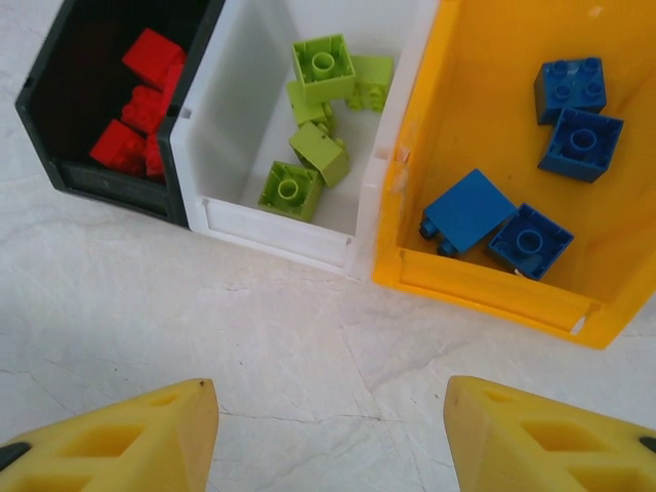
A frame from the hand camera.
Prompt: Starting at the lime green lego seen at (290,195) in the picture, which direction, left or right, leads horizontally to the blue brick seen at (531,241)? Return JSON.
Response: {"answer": "right"}

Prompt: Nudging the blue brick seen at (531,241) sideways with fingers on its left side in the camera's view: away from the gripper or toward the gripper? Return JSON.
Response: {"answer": "away from the gripper"}

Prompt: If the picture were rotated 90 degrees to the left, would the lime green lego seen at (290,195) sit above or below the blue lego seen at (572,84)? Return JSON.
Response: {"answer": "below"}

